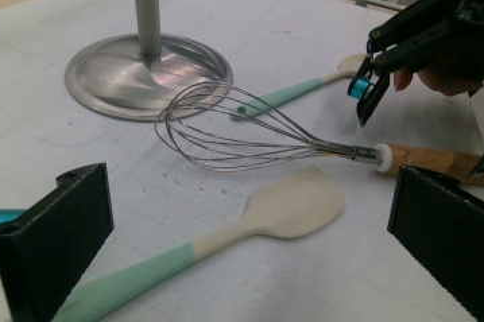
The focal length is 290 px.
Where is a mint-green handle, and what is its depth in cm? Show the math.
Pixel: (99, 297)
Edges: (119, 271), (130, 299)
Size in the image = √((130 − 119)² + (299 − 271)²) = 30 px
Actual size ≈ 1.4 cm
Depth = focal length × actual size ÷ size in the image = 290 × 1.4 ÷ 30 = 13.5 cm
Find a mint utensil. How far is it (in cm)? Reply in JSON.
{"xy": [293, 204], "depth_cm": 18.5}
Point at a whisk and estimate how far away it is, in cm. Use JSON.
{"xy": [220, 150], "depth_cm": 21.2}
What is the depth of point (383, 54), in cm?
21.7
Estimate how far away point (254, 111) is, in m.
0.241
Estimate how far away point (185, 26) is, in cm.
34.9
